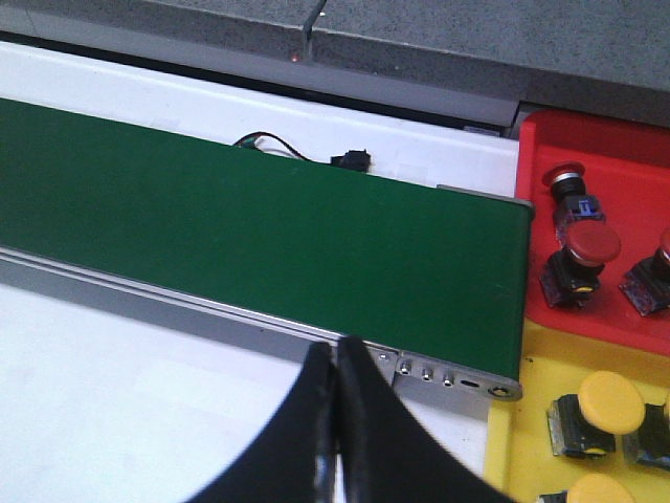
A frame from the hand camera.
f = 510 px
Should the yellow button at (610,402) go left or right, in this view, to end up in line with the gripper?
Left

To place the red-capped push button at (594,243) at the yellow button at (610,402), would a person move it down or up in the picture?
Down

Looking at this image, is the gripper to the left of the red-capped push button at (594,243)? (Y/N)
Y

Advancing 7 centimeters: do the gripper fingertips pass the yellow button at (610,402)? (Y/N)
N

